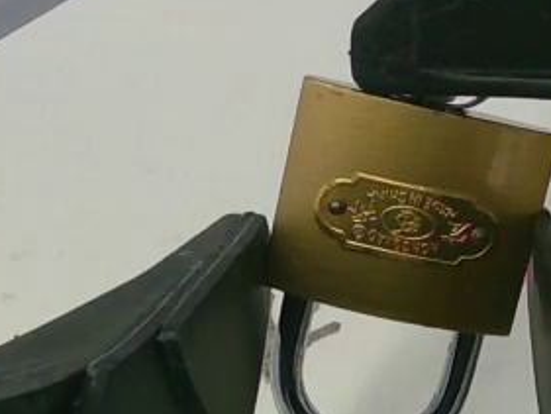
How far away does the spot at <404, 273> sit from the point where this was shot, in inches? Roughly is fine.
5 in
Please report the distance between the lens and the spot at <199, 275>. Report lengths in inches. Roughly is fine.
4 in
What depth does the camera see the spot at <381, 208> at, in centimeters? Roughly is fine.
13 cm
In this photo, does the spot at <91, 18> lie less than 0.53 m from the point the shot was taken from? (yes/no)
no
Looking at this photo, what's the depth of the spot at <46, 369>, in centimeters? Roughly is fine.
8 cm
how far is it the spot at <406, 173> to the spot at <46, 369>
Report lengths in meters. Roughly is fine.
0.07 m
